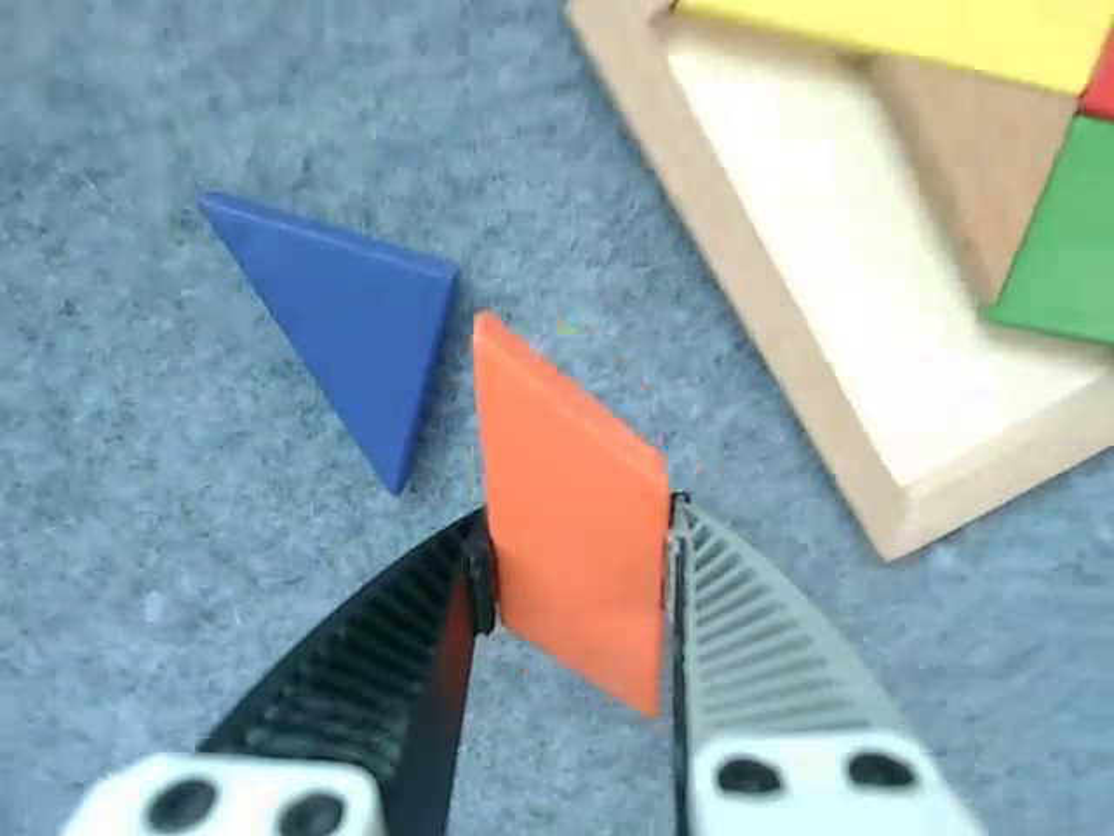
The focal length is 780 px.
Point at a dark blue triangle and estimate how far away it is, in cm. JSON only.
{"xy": [355, 312], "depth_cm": 14.5}
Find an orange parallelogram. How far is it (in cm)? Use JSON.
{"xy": [564, 505], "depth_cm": 12.4}
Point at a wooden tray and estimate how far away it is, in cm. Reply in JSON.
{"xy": [820, 279], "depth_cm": 14.7}
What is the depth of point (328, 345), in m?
0.147
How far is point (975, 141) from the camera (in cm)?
13.2
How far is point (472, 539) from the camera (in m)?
0.125
